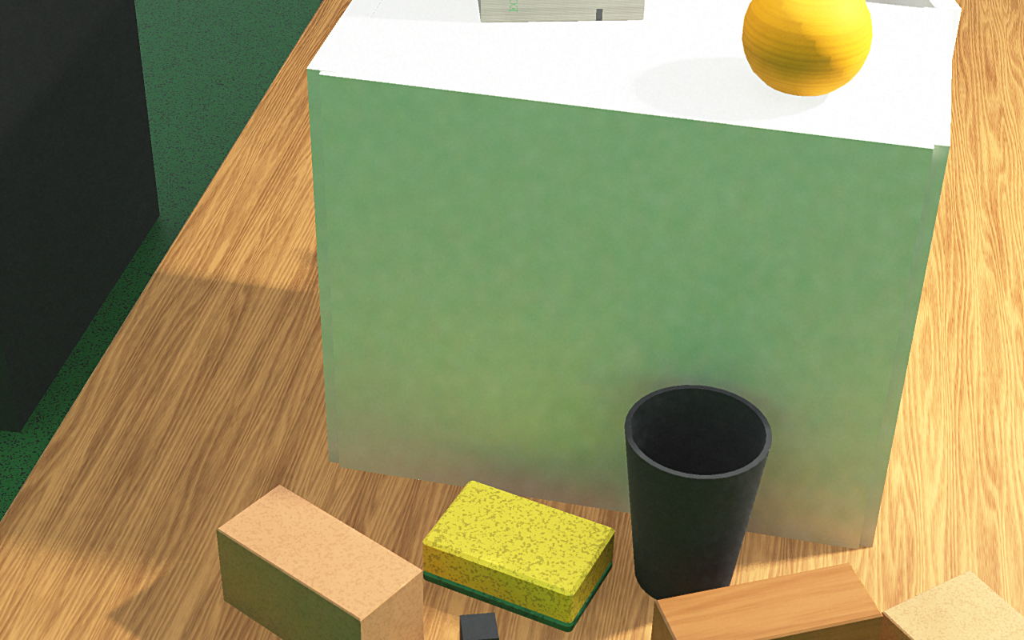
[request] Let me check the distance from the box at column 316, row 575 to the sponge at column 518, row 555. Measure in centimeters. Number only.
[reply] 11.4
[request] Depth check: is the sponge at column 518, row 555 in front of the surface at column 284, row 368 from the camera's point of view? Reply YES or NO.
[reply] YES
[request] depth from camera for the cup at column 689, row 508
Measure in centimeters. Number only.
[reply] 88.6
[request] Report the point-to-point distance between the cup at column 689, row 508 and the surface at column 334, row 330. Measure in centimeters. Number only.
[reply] 22.7
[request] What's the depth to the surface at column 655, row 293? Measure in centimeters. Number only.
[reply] 90.8
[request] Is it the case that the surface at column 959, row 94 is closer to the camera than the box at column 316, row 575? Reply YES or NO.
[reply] NO
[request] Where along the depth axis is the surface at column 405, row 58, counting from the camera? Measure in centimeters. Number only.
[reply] 88.9
